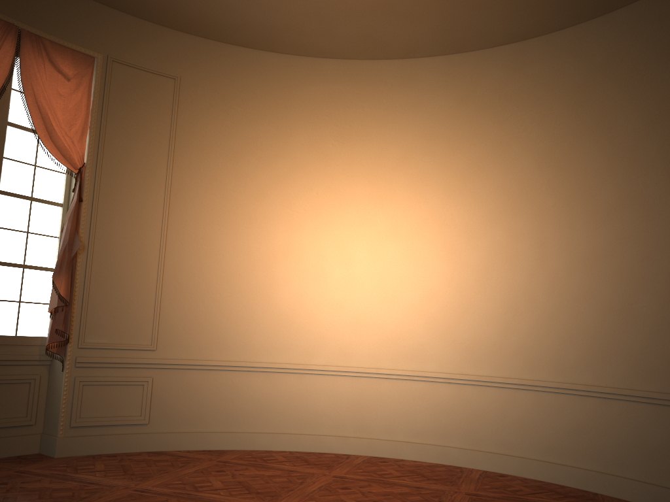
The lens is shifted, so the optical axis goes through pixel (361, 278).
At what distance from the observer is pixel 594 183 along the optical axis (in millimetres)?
5223

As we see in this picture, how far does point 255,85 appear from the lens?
629 centimetres

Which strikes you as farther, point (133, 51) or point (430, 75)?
point (430, 75)

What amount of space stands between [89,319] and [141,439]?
1.24 meters

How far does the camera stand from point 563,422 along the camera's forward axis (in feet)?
17.0

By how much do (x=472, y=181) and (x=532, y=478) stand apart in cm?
293

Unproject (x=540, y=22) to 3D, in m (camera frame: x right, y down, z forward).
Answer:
(1.70, -2.43, 5.52)

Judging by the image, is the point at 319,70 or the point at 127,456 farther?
the point at 319,70

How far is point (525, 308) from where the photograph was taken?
5528 millimetres

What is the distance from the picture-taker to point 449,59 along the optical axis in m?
6.21

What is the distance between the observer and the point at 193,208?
19.6 feet

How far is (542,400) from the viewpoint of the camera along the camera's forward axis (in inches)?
210

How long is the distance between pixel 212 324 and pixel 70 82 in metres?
2.63

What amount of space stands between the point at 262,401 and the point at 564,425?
2.96 m

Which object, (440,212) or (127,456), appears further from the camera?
(440,212)

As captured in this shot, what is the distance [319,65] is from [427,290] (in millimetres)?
2776

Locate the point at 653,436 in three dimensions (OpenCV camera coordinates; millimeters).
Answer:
(2309, 1262, 4597)

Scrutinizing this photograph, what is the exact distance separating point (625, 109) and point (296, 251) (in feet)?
11.2

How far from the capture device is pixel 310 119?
20.9 feet

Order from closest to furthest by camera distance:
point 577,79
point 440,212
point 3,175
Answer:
point 3,175, point 577,79, point 440,212

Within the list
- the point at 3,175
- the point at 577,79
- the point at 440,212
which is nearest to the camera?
the point at 3,175

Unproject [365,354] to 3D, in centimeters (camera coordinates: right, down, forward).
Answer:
(4, 80, 607)

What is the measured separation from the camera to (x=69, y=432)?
17.2 ft
